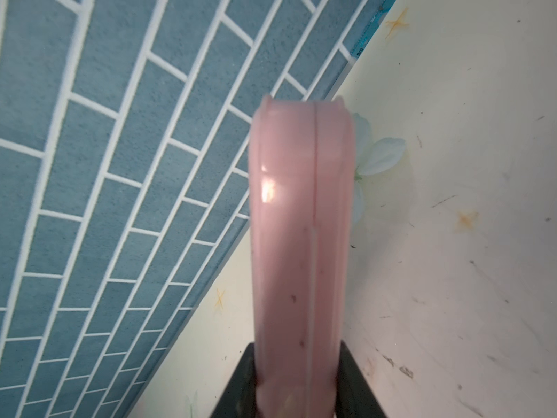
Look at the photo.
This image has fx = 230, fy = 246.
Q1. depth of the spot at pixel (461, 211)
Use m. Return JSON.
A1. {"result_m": 0.153}

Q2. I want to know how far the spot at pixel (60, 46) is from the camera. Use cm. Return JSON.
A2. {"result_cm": 19.9}

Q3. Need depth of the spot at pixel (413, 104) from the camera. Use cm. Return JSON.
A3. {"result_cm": 19.9}

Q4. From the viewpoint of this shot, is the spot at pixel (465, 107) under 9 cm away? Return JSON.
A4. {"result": false}

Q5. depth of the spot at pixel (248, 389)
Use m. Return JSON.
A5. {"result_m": 0.072}

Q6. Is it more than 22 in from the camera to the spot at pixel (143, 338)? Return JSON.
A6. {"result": false}

